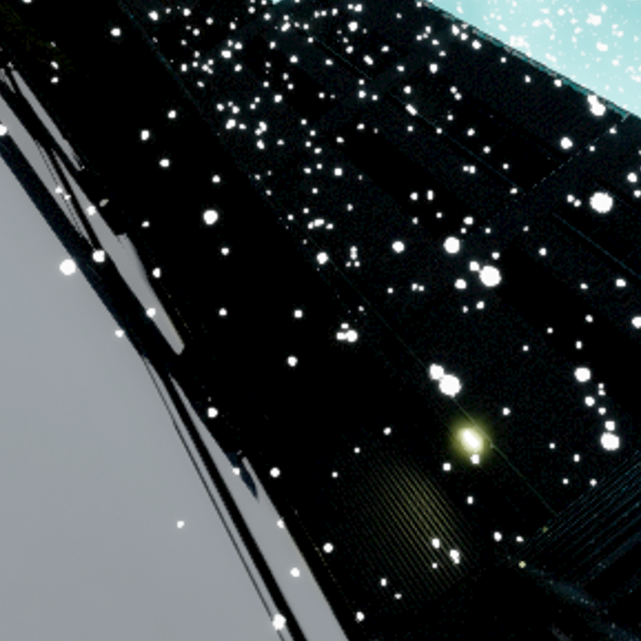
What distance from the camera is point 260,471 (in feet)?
67.0

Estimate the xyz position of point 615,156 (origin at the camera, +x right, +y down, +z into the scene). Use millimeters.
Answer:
(8690, -5049, 21674)

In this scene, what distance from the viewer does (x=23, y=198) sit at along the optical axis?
13.8 m

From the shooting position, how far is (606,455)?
722 inches

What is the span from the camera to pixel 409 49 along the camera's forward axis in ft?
88.0

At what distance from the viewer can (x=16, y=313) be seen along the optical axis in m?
9.18

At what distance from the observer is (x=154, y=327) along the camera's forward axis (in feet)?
56.2

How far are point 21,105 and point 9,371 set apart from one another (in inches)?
670

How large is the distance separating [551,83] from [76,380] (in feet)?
65.9

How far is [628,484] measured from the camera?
9.36ft

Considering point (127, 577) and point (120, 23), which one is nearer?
point (127, 577)

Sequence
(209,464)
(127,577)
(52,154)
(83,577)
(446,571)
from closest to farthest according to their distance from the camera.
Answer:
(83,577), (127,577), (209,464), (446,571), (52,154)

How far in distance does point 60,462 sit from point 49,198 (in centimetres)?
1061

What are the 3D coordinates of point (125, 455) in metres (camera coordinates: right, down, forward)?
(-2.70, 1.76, 9.94)

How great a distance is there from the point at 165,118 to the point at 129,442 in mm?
7395

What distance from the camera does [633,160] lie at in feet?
71.1

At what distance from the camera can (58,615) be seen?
5895mm

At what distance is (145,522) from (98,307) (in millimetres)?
6161

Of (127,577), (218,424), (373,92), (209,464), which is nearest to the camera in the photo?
(127,577)

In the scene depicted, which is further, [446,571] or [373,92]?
[373,92]

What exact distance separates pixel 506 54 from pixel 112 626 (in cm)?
2384

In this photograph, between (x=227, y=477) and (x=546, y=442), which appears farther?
(x=546, y=442)

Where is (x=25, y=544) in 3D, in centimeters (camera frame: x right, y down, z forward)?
(-244, 178, 601)
